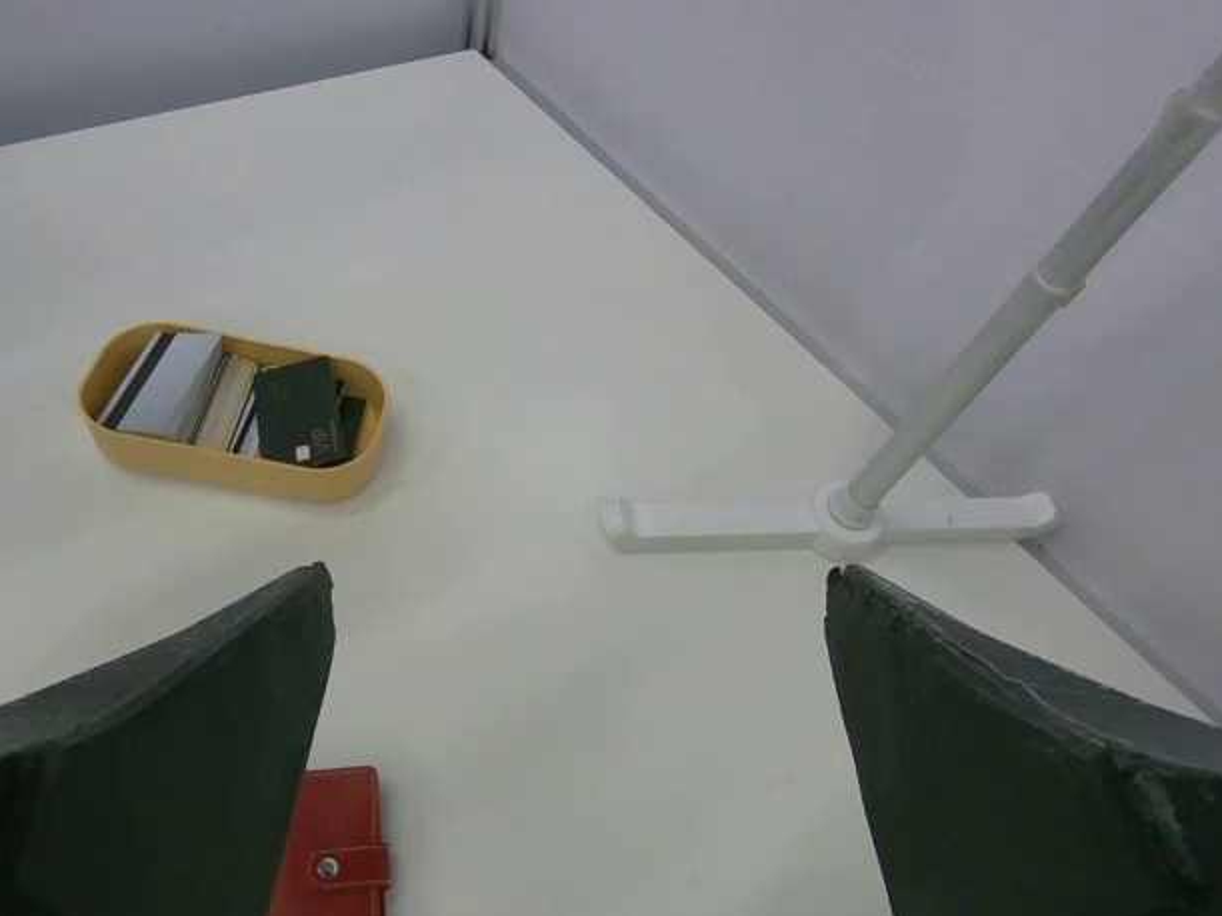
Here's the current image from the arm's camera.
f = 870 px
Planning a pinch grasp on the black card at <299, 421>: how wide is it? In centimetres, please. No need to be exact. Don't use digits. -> five centimetres
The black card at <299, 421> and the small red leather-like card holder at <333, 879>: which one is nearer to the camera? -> the small red leather-like card holder
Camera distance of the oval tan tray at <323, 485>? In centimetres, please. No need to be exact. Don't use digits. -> fifty-six centimetres
